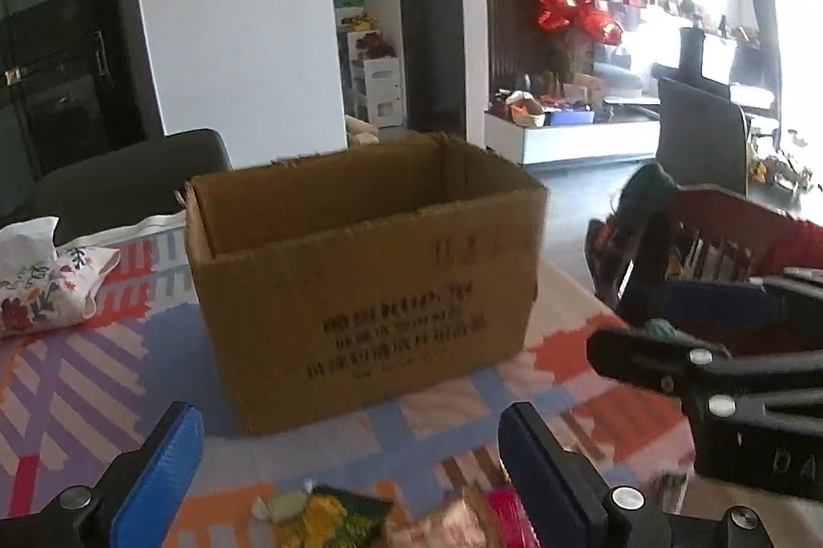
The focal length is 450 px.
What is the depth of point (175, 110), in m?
1.269
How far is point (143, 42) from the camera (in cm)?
111.5
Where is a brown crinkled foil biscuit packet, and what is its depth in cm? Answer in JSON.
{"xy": [451, 546], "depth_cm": 19.7}
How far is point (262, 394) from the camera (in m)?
0.290
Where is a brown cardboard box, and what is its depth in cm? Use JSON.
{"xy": [354, 277], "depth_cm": 26.0}
